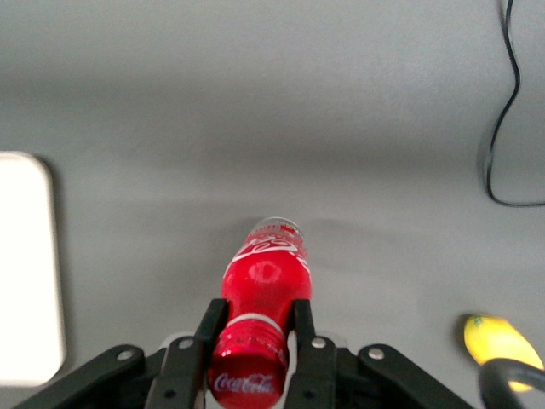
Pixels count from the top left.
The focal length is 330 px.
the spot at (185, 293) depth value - 0.370 m
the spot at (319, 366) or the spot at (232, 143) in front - The spot at (319, 366)
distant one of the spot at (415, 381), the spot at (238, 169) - The spot at (238, 169)
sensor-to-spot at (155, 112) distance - 0.346 m
